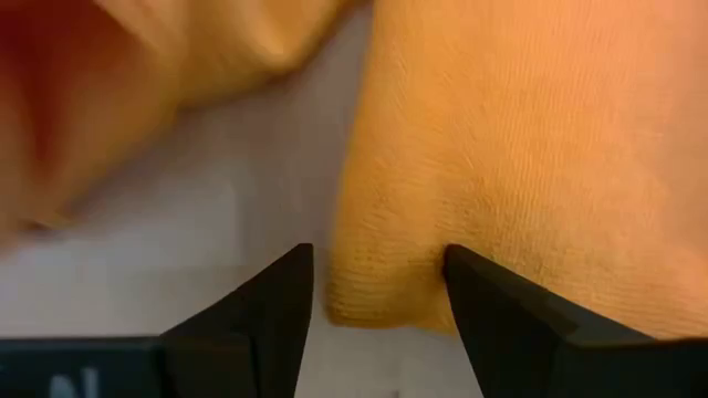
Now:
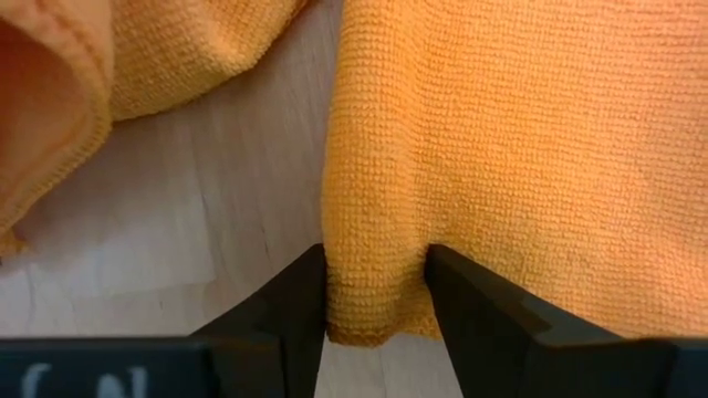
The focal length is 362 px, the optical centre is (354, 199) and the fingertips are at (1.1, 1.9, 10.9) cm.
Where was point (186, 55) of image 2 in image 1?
[236, 52]
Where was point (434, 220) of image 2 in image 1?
[454, 219]
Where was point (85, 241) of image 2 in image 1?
[130, 219]
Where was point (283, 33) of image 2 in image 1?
[325, 34]
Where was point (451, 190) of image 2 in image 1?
[474, 190]
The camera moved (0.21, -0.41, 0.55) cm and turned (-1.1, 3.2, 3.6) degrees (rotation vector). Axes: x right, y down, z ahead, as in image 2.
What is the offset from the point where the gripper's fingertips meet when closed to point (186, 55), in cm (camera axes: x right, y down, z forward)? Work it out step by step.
Same point in image 1: (236, 52)
Lens distortion: small
Corrected for the turn = (236, 52) rotated by (1.1, -3.2, -3.6) degrees = (203, 49)
Shift in x = 203 - 186 = 17 px
Pixels from centre = 203 - 354 = -151 px
Depth = (focal length × move right - pixels from centre × move ahead) / shift = (362 × 0.21 - (-151) × 0.55) / 17 = (76.02 - (-83.05)) / 17 = 159.07 / 17 = 9.4 cm
Right of the camera = (x - centre x) × depth / focal length = (186 - 354) × 9.4 / 362 = -4.4 cm
Down from the camera = (y - centre y) × depth / focal length = (55 - 199) × 9.4 / 362 = -3.7 cm
From the fingertips = (right, down, depth) - fingertips = (-4.4, -3.7, 9.4) - (1.1, 1.9, 10.9) = (-5.5, -5.6, -1.5) cm
Is that point where the fingertips would close? no
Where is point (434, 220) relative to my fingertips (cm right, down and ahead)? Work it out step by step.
Same point in image 1: (454, 219)
Lens distortion: small
Corrected for the turn = (454, 219) rotated by (1.1, -3.2, -3.6) degrees = (433, 206)
Shift in y = 206 - 220 = -14 px
Pixels from centre = 206 - 199 = 7 px
Depth = (focal length × move down - pixels from centre × move ahead) / shift = (362 × (-0.41) - 7 × 0.55) / (-14) = (-148.42 - 3.85) / (-14) = -152.27 / (-14) = 10.9 cm
Right of the camera = (x - centre x) × depth / focal length = (434 - 354) × 10.9 / 362 = 2.4 cm
Down from the camera = (y - centre y) × depth / focal length = (220 - 199) × 10.9 / 362 = 0.6 cm
From the fingertips = (right, down, depth) - fingertips = (2.4, 0.6, 10.9) - (1.1, 1.9, 10.9) = (1.3, -1.3, 0.0) cm
Is that point where the fingertips would close? maybe
